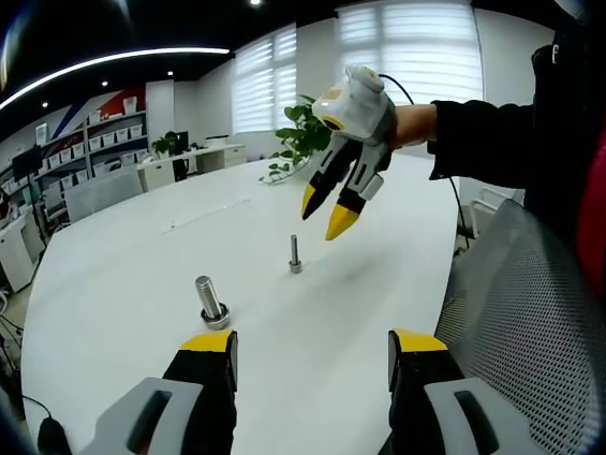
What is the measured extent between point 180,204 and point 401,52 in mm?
2600

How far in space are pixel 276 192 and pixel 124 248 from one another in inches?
19.64

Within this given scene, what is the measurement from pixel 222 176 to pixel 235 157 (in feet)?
8.139

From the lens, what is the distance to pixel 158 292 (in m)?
0.296

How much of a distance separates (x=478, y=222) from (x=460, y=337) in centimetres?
137.1

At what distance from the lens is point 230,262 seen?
1.237ft

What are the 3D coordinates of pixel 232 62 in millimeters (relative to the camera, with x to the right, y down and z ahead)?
(-1462, -3396, 3604)

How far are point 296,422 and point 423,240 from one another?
1.342 ft

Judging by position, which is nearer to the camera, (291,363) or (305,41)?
(291,363)

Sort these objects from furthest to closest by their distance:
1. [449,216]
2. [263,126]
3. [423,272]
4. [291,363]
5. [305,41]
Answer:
[263,126], [305,41], [449,216], [423,272], [291,363]

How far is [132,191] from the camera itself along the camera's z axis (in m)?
0.908

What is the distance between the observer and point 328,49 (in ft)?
7.511

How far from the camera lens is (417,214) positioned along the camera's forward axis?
560mm

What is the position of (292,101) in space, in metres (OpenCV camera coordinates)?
(-0.166, -1.895, 3.037)

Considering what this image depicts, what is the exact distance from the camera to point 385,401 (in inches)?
6.02

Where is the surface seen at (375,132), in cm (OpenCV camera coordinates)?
(7.7, -10.1, 21.8)

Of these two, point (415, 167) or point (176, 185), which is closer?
point (176, 185)

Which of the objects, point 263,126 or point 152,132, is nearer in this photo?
point 263,126

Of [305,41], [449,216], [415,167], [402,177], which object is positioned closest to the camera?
[449,216]

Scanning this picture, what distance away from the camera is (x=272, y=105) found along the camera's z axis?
3.297m

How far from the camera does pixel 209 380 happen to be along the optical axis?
64 mm

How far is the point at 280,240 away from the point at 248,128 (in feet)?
13.147

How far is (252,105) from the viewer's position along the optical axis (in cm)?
359.6
